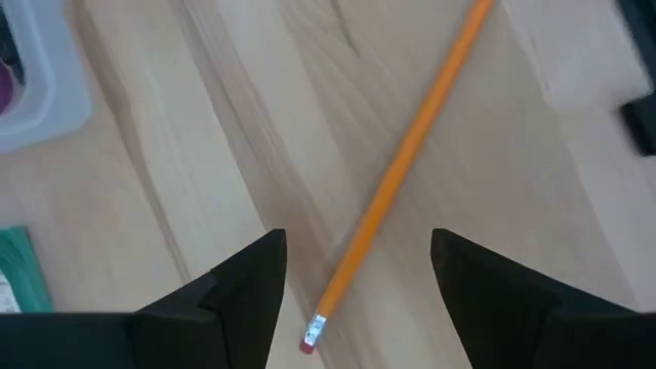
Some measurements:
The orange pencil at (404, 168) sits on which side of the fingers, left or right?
right

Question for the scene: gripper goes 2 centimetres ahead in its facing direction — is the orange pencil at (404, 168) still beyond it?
Yes.

